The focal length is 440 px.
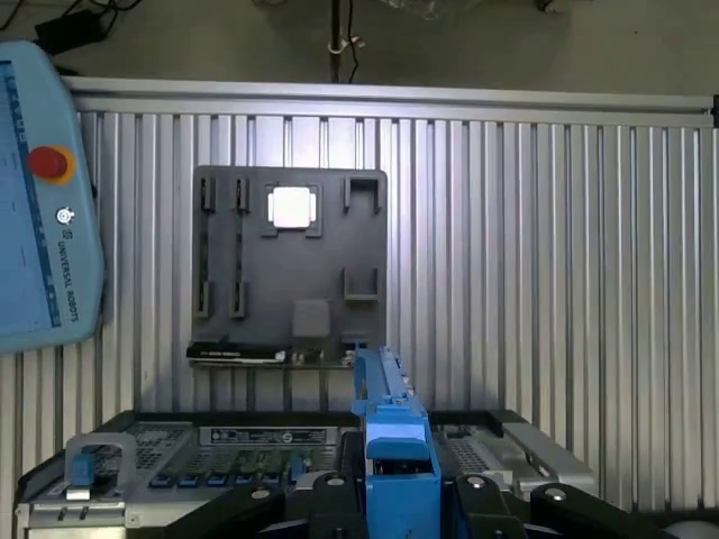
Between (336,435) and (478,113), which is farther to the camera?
(478,113)

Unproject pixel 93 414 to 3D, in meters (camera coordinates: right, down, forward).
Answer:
(-0.279, 0.148, 0.461)

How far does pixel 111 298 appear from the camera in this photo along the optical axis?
466 millimetres

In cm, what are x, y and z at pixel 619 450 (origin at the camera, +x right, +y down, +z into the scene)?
(30.2, 20.4, 50.6)

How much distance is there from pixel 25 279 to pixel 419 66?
1.251 metres

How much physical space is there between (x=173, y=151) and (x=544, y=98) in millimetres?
421

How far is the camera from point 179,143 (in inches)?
18.81

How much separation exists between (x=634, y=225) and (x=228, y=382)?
496 millimetres

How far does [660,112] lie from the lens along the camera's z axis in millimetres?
524

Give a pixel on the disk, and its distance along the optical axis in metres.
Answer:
[390, 421], 0.130 metres

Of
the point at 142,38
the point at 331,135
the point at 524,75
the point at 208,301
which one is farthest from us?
the point at 524,75

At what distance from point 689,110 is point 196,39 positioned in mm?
1287

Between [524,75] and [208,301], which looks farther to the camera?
[524,75]

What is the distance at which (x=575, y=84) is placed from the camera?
141.3 centimetres

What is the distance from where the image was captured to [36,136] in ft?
1.390

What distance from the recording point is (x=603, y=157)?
1.682 feet

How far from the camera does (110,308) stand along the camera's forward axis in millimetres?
465

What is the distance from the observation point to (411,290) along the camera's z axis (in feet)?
1.612

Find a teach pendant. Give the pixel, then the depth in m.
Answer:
(38, 191), 0.426 m
